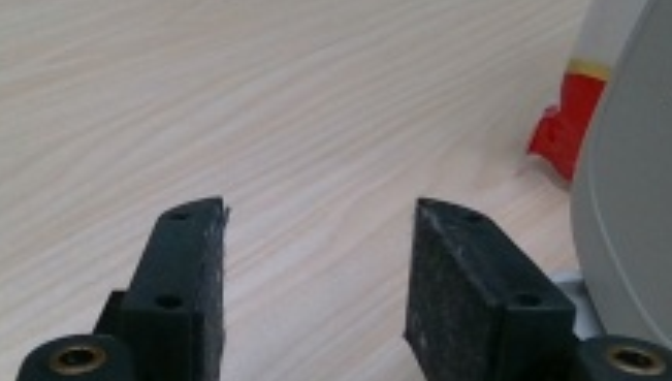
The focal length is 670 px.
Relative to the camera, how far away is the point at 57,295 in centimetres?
23.7

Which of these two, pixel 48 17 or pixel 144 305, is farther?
pixel 48 17

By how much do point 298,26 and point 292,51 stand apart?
2.8 centimetres

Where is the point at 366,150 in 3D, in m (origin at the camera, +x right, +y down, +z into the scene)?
(0.014, -0.019, 0.334)

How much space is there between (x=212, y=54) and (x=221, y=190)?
106mm

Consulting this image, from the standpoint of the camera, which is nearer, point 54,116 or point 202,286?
point 202,286

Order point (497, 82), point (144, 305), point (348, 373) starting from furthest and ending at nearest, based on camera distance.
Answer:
point (497, 82) → point (348, 373) → point (144, 305)

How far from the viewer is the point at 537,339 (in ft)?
0.270

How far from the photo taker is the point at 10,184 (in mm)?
272

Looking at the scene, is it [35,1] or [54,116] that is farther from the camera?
[35,1]

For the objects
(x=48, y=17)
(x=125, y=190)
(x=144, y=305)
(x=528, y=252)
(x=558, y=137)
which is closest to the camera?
(x=144, y=305)

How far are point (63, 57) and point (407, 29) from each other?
20.4 centimetres

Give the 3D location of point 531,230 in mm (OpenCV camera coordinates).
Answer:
(88, 19, 316)

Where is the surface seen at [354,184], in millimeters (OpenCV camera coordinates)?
(8, -2, 315)

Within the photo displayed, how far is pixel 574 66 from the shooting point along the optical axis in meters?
0.309

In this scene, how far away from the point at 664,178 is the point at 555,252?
0.169m

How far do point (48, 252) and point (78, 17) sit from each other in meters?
0.172

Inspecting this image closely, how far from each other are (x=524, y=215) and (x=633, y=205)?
171mm

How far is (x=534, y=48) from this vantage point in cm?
44.1

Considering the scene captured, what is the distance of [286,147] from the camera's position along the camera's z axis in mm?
324

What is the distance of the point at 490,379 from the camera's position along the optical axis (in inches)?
3.30

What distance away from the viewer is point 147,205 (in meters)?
0.279

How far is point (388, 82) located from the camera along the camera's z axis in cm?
38.1
